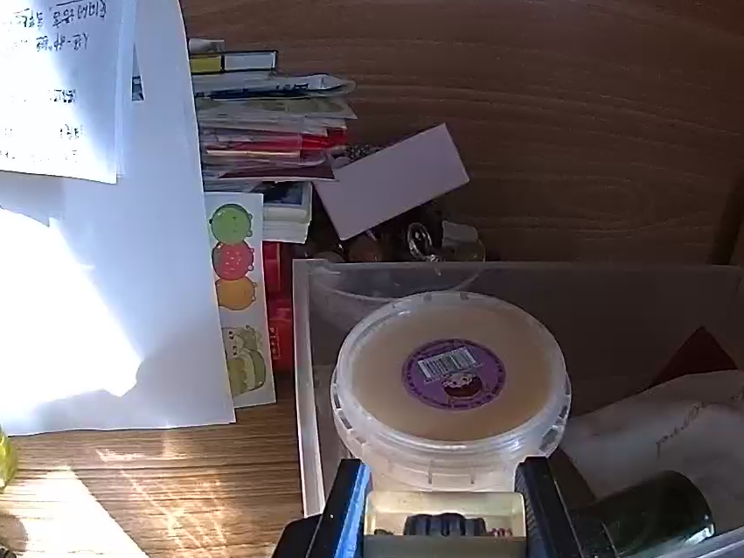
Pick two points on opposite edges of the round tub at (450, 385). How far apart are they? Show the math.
True size ≈ 6.5 cm
Edge pixels: (330, 390), (569, 390)
Size in the image = 569 − 330 = 239 px
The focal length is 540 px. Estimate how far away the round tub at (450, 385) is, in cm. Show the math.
Depth = focal length × true size / size in the image = 540 × 6.5 / 239 = 14.7 cm
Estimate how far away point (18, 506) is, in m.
0.183
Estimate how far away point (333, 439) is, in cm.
15.7
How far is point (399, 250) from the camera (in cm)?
27.1
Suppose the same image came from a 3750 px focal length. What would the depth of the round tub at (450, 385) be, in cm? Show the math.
Depth = focal length × true size / size in the image = 3750 × 6.5 / 239 = 102.0 cm
